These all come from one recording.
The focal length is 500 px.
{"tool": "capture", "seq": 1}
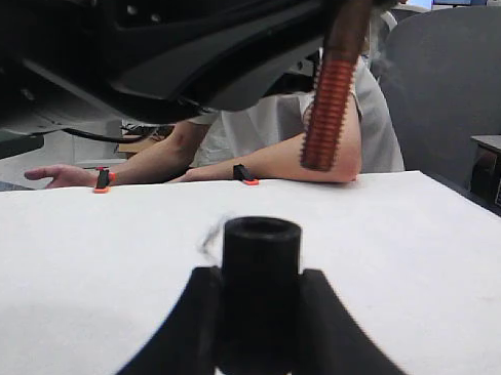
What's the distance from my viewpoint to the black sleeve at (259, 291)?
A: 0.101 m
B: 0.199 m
A
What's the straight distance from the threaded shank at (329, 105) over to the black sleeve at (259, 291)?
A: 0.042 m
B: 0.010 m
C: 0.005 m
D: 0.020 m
A
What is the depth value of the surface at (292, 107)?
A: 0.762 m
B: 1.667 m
A
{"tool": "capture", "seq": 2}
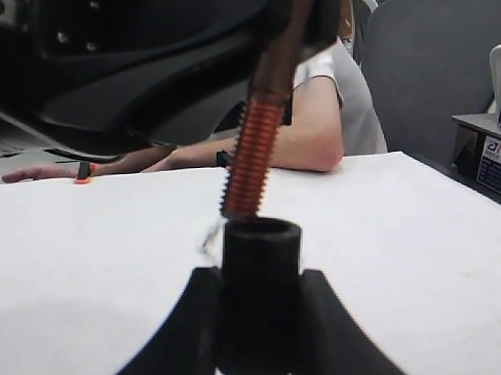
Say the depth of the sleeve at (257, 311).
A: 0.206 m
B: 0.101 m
B
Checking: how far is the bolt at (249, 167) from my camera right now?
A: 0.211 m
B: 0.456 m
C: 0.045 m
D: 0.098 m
D
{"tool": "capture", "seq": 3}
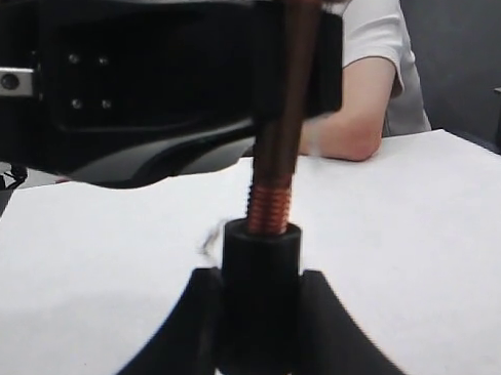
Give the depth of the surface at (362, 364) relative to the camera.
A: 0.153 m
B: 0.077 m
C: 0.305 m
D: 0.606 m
B
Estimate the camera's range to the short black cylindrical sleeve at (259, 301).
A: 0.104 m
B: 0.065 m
A
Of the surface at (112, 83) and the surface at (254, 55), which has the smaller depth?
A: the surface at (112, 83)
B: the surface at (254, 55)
B
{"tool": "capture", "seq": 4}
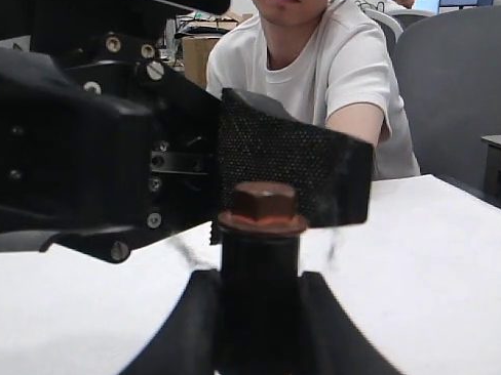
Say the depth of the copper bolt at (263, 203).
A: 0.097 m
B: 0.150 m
A
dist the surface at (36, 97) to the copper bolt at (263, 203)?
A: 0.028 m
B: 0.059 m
B
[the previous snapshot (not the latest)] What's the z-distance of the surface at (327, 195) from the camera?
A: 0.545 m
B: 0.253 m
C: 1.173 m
A
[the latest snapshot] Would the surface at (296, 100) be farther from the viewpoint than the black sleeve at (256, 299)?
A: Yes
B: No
A
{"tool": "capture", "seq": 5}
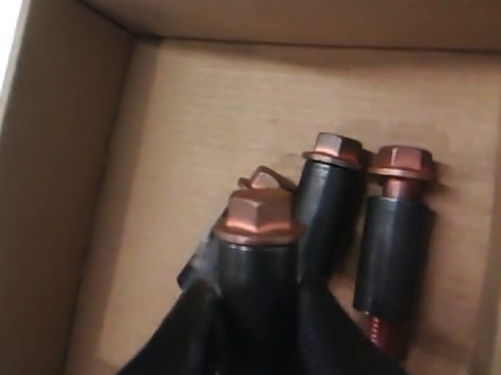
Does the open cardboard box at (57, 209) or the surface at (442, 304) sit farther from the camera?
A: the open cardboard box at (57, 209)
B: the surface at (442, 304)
A
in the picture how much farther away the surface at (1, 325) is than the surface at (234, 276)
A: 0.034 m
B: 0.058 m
B
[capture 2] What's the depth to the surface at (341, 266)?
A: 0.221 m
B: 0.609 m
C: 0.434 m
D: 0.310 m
C
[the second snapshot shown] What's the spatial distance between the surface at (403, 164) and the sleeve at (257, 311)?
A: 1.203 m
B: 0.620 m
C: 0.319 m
B
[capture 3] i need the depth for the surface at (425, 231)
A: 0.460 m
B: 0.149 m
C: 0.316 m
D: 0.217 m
A
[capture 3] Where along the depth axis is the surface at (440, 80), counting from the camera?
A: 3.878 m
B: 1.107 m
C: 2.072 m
B
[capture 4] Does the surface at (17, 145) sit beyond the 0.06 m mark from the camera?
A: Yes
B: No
A
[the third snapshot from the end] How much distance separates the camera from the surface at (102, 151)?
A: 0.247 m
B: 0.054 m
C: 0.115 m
C
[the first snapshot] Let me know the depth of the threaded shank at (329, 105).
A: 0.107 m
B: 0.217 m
A
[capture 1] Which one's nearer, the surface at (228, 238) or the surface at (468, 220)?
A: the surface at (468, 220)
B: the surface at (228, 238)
B
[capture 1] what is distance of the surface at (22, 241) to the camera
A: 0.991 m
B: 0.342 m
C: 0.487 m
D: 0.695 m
C
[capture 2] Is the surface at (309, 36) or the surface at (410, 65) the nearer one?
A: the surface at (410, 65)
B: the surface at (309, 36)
B
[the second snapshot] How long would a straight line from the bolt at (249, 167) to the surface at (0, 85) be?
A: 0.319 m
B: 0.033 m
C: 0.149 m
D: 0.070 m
D
